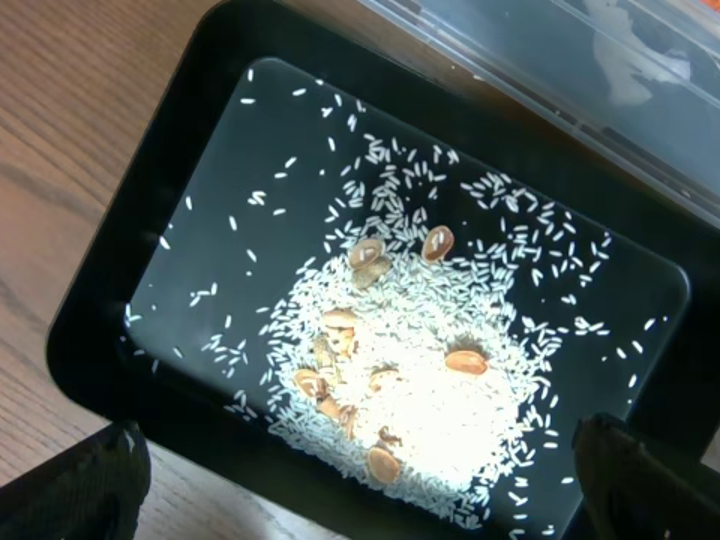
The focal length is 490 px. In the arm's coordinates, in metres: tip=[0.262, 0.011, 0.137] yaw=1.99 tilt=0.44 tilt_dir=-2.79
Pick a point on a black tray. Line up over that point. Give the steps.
Black tray: pixel (249, 30)
Going straight down, the gripper lands at: (346, 334)
Gap right in the image ≈ -0.045 m
Gap up in the image ≈ 0.140 m
Image right, in the arm's axes = (cos(yaw), sin(yaw)) = (cos(1.99), sin(1.99)) = (-0.407, 0.913)
Image up, in the arm's axes = (-sin(yaw), cos(yaw)) = (-0.913, -0.407)
Move = gap right × image right + gap up × image up = -0.045 × (-0.407, 0.913) + 0.140 × (-0.913, -0.407) = (-0.110, -0.098) m
Target = tip + move = (0.262, 0.011) + (-0.110, -0.098) = (0.152, -0.087) m
Distance to move = √((-0.110)² + (-0.098)²) = 0.147 m
Lined up before moving (within 0.02 m)? 0.147 ≥ 0.02, so no
